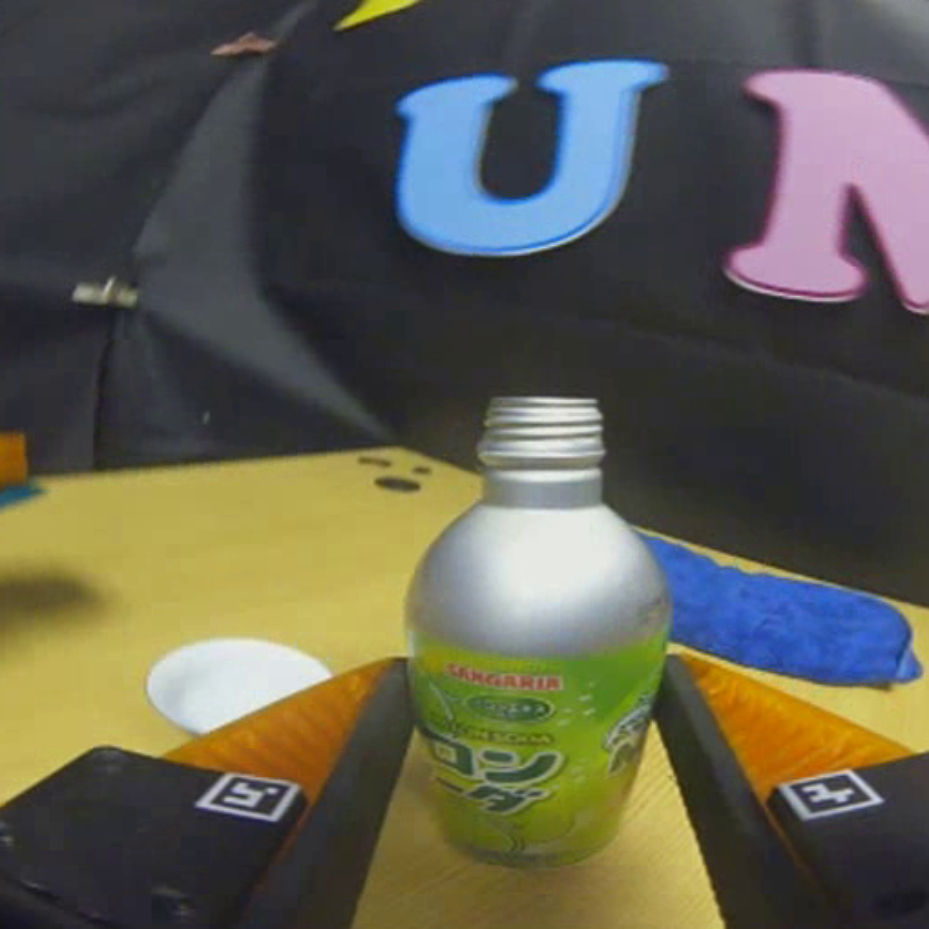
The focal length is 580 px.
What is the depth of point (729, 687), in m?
0.121
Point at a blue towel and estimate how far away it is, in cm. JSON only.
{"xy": [738, 603], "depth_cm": 43.2}
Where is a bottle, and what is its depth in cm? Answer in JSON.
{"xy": [535, 590], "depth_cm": 10.9}
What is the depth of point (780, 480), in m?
0.522
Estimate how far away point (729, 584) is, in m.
0.471
